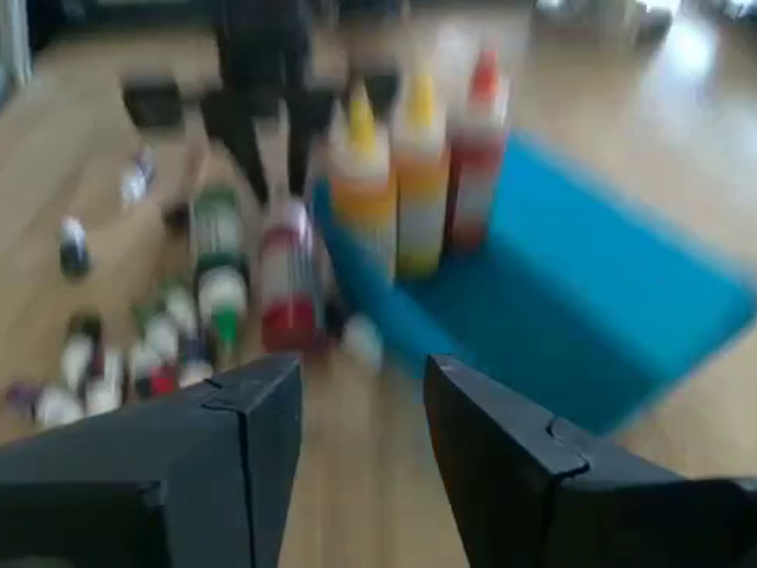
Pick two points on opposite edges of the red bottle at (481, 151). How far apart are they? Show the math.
True size ≈ 2.9 cm
Edges: (452, 150), (504, 152)
Apparent size = √((504 - 452)² + (152 - 150)²) = 52 px
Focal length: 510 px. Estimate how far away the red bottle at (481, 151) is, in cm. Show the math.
Depth = focal length × true size / apparent size = 510 × 2.9 / 52 = 28.4 cm
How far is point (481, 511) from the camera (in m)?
0.078
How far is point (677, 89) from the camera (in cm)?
42.5
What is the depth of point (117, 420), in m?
0.063
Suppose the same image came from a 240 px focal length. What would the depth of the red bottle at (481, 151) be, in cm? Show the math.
Depth = focal length × true size / apparent size = 240 × 2.9 / 52 = 13.4 cm
